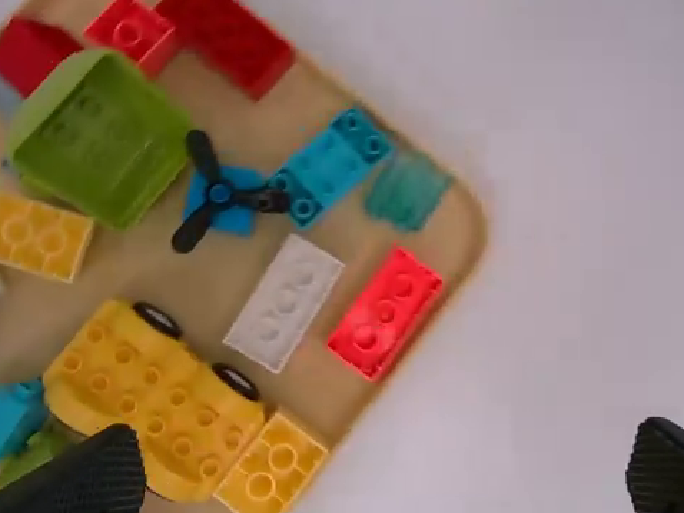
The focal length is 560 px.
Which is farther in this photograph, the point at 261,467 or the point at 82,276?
the point at 82,276

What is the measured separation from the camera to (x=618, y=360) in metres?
0.296

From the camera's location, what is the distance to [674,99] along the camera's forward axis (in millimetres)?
309

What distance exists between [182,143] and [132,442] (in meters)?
0.201

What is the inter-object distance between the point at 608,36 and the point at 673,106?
56mm

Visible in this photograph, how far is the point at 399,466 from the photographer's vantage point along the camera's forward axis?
0.951ft

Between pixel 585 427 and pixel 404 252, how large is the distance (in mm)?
139

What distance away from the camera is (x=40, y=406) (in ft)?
0.877

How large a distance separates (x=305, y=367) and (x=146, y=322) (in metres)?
0.080

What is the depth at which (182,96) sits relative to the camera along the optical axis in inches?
11.75

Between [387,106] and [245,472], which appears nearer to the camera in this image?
[245,472]

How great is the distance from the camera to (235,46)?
11.01 inches

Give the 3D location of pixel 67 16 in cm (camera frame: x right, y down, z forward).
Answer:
(-14.3, -12.6, 30.0)

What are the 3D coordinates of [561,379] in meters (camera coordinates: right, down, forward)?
(0.119, 0.067, 0.295)

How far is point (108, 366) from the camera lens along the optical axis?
10.41 inches

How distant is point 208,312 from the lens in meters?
0.290

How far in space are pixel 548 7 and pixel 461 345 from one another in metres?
0.200

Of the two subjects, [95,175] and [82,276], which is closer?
[95,175]

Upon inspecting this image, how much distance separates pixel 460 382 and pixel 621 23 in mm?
228

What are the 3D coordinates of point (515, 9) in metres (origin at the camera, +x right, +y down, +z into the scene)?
(0.099, -0.142, 0.311)

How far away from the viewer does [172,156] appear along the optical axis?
274mm
